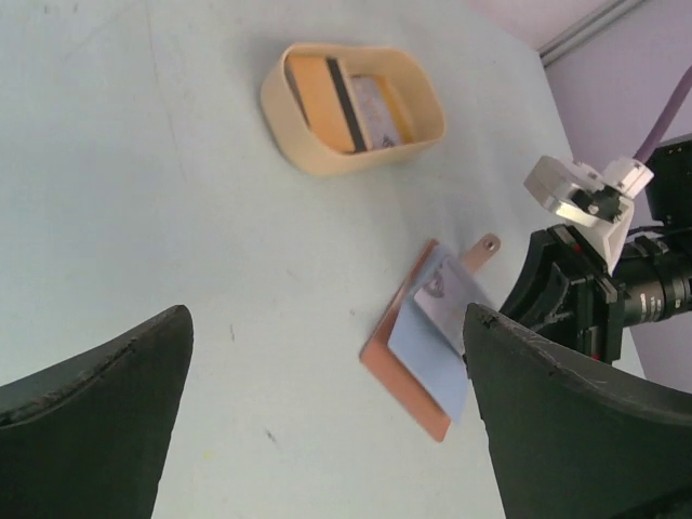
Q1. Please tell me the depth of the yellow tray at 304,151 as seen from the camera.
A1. Around 14.0 inches.

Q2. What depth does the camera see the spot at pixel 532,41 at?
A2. Around 32.2 inches.

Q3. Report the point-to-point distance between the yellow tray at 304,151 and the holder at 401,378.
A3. Around 7.7 inches.

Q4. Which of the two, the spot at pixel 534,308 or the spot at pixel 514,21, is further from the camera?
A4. The spot at pixel 514,21.

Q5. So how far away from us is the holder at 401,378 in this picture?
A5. Around 14.8 inches.

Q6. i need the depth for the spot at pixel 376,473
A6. Around 13.2 inches.

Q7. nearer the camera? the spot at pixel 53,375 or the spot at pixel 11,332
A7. The spot at pixel 53,375.

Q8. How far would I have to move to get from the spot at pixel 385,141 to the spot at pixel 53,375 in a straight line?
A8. Around 15.4 inches.

